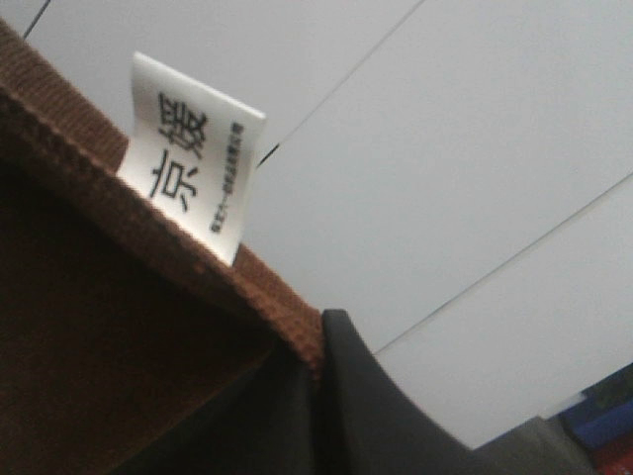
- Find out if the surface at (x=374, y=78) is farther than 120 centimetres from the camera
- No.
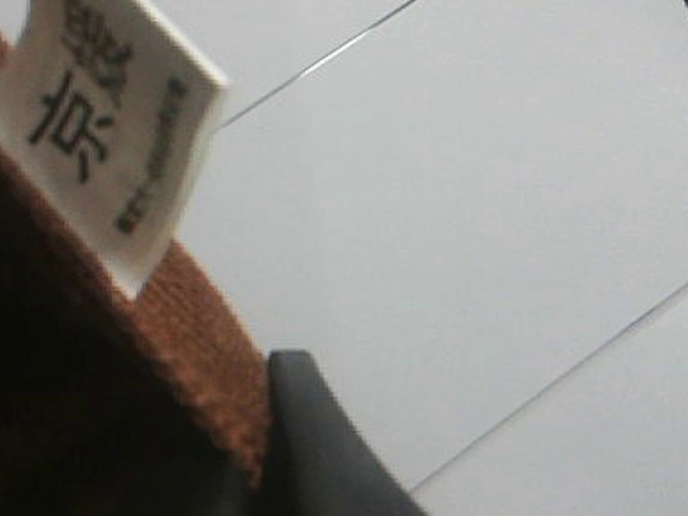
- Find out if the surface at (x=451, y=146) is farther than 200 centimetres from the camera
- No.
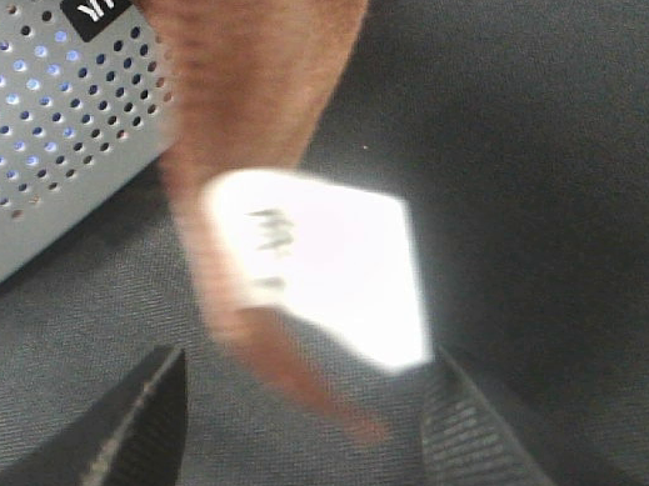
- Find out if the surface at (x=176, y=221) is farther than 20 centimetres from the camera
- Yes.
